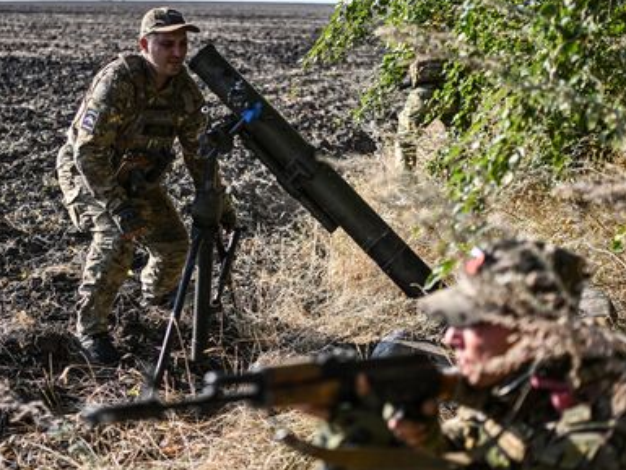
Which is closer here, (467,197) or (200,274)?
(467,197)

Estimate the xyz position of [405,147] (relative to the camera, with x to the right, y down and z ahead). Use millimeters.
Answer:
(713, -676, 7113)

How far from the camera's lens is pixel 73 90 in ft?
44.0

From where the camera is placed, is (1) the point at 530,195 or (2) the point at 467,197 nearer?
(2) the point at 467,197

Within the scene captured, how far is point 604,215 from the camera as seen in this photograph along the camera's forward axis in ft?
15.9

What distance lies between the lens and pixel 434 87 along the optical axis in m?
7.56

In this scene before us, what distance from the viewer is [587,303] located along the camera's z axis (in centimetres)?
399

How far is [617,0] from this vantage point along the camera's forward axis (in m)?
3.41

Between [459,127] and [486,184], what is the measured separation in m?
2.50

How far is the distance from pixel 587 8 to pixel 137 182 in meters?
2.53

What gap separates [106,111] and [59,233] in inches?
94.2

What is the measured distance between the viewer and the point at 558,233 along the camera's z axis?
5104 mm

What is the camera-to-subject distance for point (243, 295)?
563 centimetres

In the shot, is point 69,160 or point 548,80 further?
point 69,160

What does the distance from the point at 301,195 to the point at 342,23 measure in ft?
8.34

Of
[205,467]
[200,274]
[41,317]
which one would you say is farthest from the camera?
[41,317]

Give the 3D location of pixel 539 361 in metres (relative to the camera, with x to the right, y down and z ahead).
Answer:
(0.52, 0.29, 2.15)

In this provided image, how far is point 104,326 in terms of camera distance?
485 centimetres

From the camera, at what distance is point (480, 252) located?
2.27 m

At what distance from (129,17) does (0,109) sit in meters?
25.8

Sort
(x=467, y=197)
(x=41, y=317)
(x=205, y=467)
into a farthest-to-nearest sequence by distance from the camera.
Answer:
1. (x=41, y=317)
2. (x=205, y=467)
3. (x=467, y=197)

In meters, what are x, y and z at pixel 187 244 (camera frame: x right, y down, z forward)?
(-0.72, 0.06, 5.30)

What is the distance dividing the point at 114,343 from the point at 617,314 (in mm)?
2612
